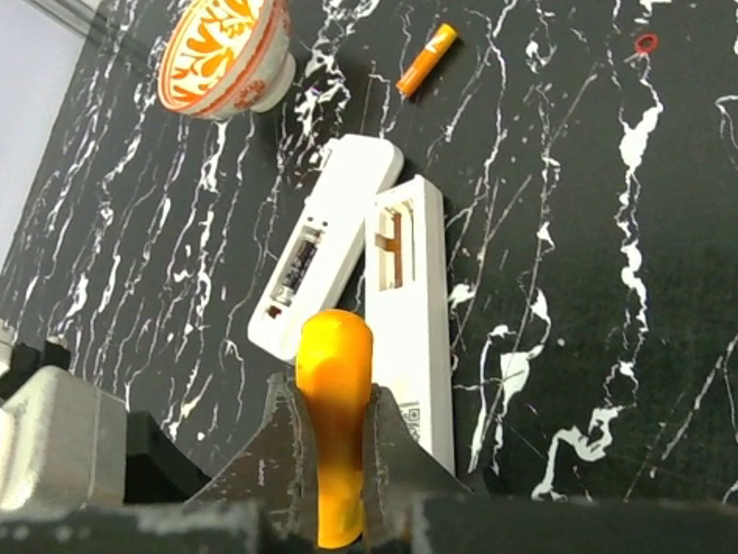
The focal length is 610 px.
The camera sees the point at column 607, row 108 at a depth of 27.4 cm.
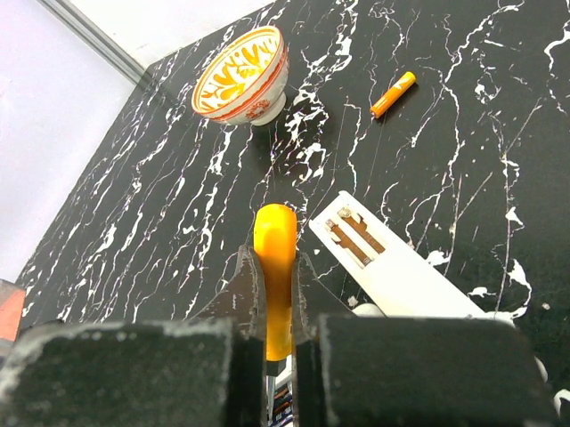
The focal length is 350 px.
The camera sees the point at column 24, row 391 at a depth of 3.1 cm.
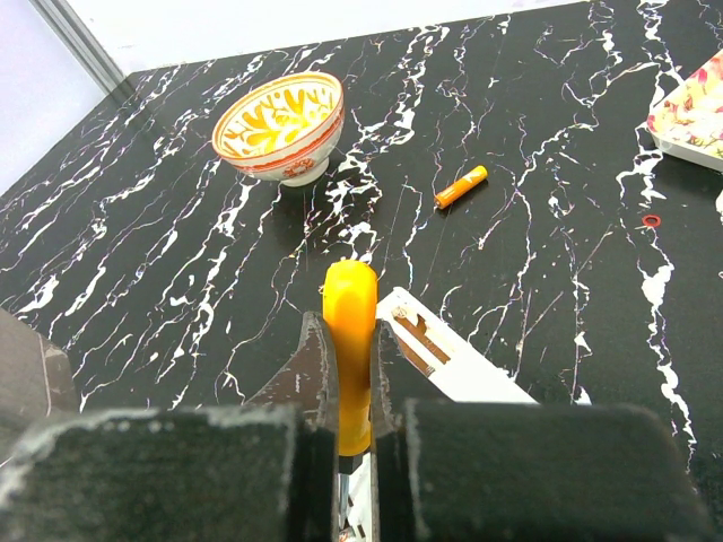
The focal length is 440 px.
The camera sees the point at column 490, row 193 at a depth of 31.5 cm.
